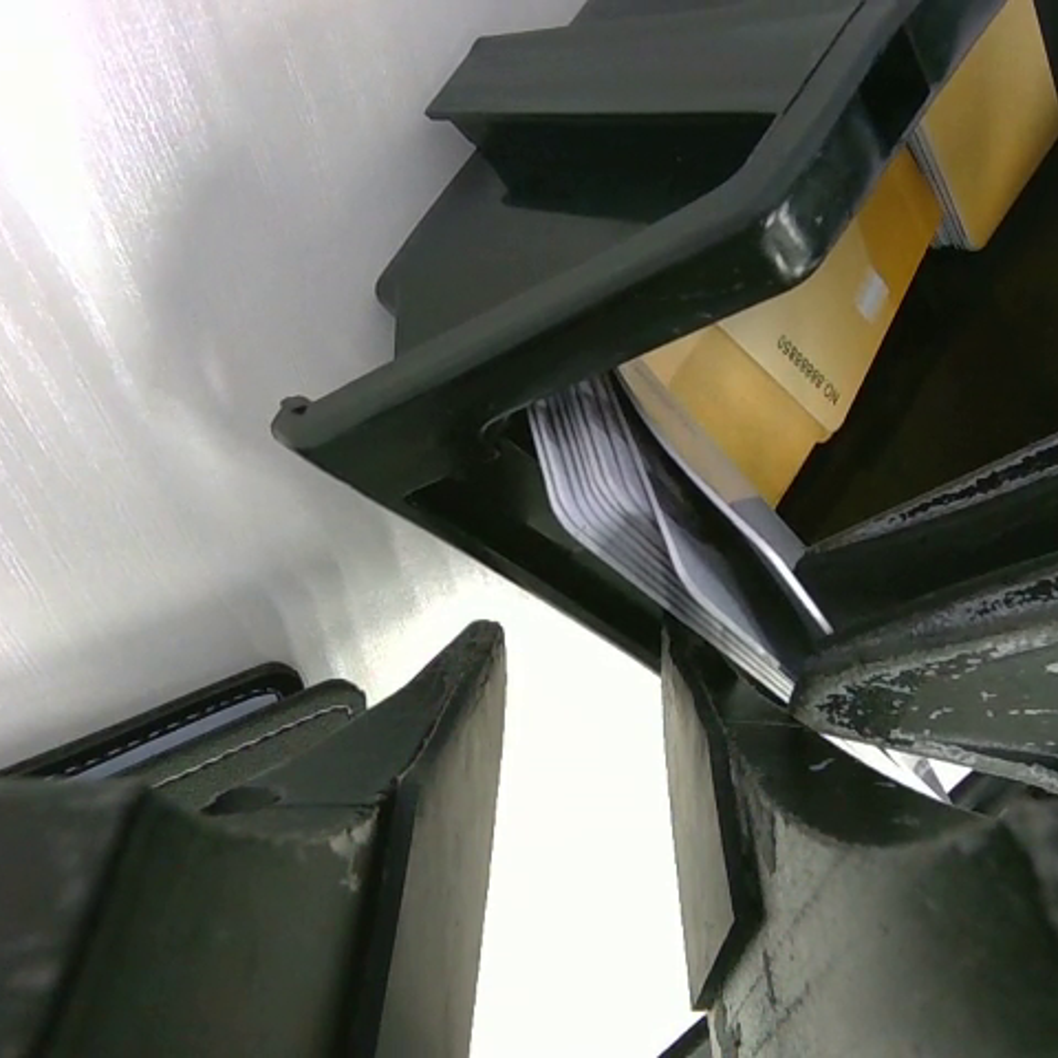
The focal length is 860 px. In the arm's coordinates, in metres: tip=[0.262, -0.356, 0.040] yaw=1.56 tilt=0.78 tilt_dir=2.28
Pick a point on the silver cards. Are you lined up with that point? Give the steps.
Silver cards: at (631, 510)
Going straight down, the gripper lands at: (505, 589)
Error right in the image ≈ -0.013 m (measured parallel to the ground, though from here the point appears right of the landing spot)
Error up in the image ≈ 0.036 m
Image right, in the arm's axes = (cos(yaw), sin(yaw)) = (cos(1.56), sin(1.56)) = (0.011, 1.000)
Image up, in the arm's axes = (-sin(yaw), cos(yaw)) = (-1.000, 0.011)
Move = error right * image right + error up * image up = -0.013 * (0.011, 1.000) + 0.036 * (-1.000, 0.011) = (-0.036, -0.013) m
New position = tip + move = (0.262, -0.356) + (-0.036, -0.013) = (0.226, -0.369) m
Distance to move = sqrt((-0.036)^2 + (-0.013)^2) = 0.038 m
Lined up (within 0.02 m)? 0.038 >= 0.02, so no
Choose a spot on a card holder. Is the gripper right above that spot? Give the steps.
Card holder: at (190, 717)
Going straight down, the gripper lands at: (505, 589)
Error right in the image ≈ -0.061 m
Error up in the image ≈ -0.004 m
Image right, in the arm's axes = (cos(yaw), sin(yaw)) = (cos(1.56), sin(1.56)) = (0.011, 1.000)
Image up, in the arm's axes = (-sin(yaw), cos(yaw)) = (-1.000, 0.011)
Move = error right * image right + error up * image up = -0.061 * (0.011, 1.000) + (-0.004) * (-1.000, 0.011) = (0.003, -0.061) m
New position = tip + move = (0.262, -0.356) + (0.003, -0.061) = (0.265, -0.417) m
Distance to move = sqrt(0.003^2 + (-0.061)^2) = 0.061 m
Lined up (within 0.02 m)? 0.061 >= 0.02, so no
